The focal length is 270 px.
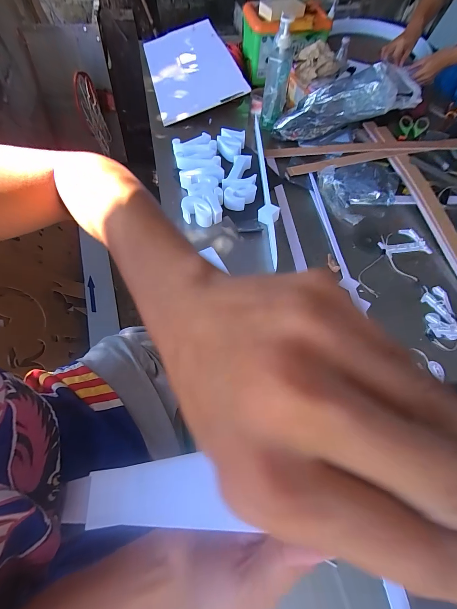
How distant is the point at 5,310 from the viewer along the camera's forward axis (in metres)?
0.955

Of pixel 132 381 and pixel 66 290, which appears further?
pixel 66 290

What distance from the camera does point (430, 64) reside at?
1.022 metres

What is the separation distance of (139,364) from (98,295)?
39.88 inches

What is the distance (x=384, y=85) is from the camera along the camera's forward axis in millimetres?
715

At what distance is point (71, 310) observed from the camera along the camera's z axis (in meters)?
1.326

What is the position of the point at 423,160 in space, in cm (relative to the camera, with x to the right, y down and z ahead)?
(61.6, -45.6, 84.3)

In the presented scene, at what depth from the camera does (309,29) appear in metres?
0.943

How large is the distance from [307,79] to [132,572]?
121.5 centimetres

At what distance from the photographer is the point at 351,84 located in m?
0.749

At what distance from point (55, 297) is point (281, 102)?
48.70 inches

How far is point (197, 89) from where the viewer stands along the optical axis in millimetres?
1134

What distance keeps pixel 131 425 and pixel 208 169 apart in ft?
2.345

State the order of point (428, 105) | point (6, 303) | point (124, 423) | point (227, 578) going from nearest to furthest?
point (227, 578) < point (124, 423) < point (6, 303) < point (428, 105)

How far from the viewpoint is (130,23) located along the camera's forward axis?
1.752 metres

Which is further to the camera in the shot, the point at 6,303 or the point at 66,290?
the point at 66,290

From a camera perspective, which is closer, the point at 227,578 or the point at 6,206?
the point at 227,578

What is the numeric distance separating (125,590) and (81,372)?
0.332 metres

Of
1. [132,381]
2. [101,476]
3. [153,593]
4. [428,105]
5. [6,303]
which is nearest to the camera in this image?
[153,593]

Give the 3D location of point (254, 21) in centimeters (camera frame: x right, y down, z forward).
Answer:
(9.0, -99.1, 91.4)

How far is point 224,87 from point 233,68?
0.072 meters

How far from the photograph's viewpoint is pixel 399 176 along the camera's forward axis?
2.667 ft

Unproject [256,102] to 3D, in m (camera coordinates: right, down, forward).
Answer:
(0.100, -0.742, 0.963)
